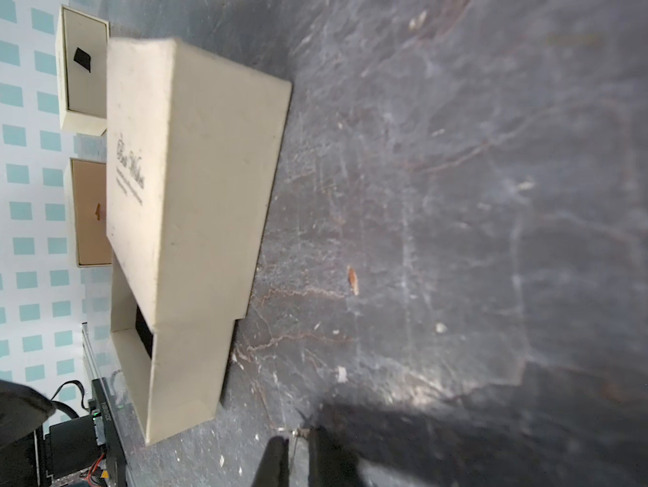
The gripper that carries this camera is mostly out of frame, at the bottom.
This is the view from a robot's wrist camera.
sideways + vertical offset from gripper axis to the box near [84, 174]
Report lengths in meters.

left 0.195m, up 0.036m

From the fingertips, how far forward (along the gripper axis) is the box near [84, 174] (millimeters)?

237mm

